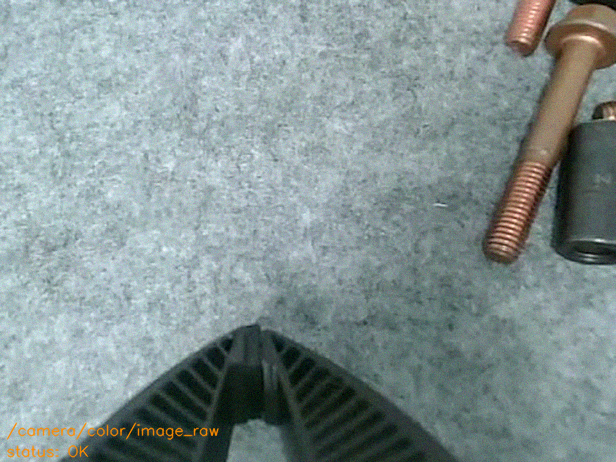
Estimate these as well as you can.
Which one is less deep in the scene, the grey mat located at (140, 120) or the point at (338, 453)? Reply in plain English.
Measured from the camera, the closer of the grey mat located at (140, 120) and the point at (338, 453) is the point at (338, 453).
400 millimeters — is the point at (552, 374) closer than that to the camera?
yes
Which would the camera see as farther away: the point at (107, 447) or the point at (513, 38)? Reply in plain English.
Ranking the point at (107, 447) and the point at (513, 38) by depth, the farther comes out as the point at (513, 38).
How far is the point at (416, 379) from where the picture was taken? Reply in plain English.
The depth of the point at (416, 379) is 152 millimeters.
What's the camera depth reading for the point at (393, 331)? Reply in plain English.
The distance between the camera and the point at (393, 331) comes out to 155 millimeters.
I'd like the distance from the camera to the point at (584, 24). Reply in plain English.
The distance from the camera to the point at (584, 24) is 165 millimeters.
